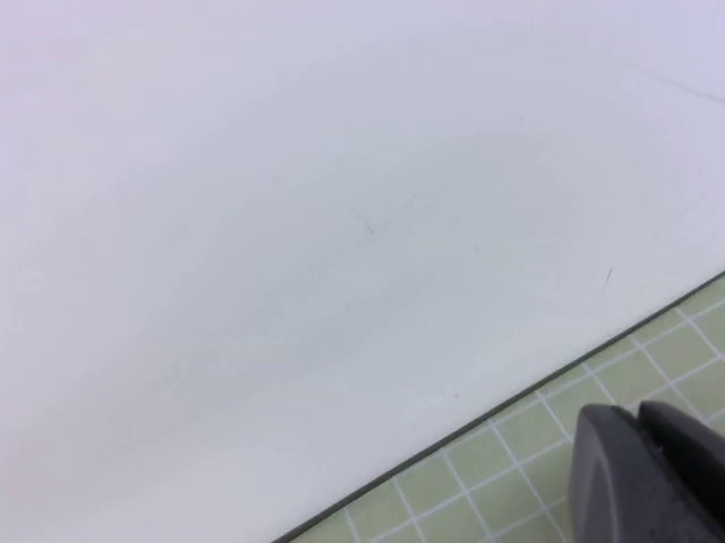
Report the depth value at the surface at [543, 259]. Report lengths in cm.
Around 50.6 centimeters.

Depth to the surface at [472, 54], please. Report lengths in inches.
Around 14.2 inches.

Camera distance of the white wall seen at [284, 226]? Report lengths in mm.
Around 378 millimeters.

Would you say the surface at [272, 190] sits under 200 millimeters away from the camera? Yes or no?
No.

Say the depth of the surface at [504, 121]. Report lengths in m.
Around 0.402 meters.

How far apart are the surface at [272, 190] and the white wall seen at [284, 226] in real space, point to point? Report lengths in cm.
Around 2.6 centimeters.

